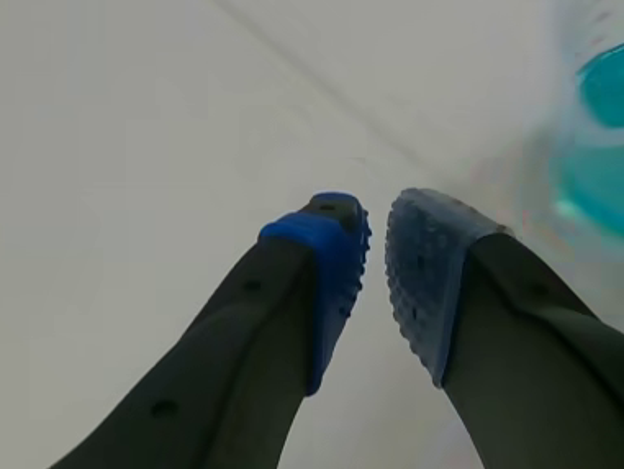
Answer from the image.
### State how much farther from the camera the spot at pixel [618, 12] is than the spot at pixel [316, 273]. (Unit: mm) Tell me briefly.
Looks like 96 mm.

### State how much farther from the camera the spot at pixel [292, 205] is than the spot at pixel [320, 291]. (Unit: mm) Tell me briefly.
Looks like 149 mm.

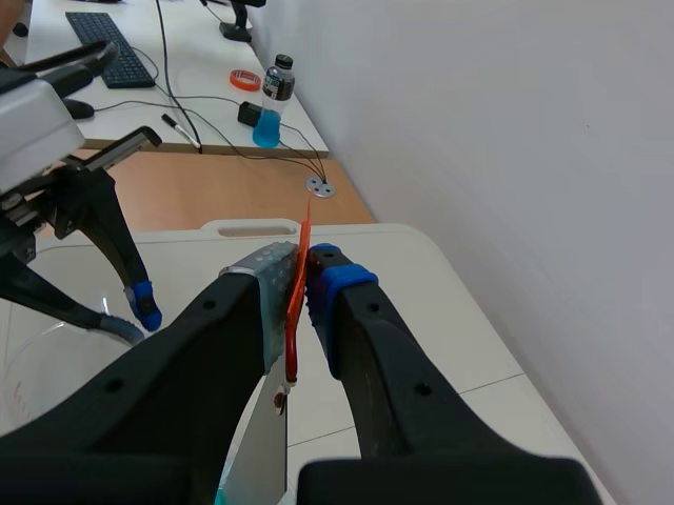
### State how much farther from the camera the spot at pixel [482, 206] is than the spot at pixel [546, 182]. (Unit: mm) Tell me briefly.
Looks like 106 mm.

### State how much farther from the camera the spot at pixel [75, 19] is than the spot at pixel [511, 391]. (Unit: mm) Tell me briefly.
Looks like 661 mm.

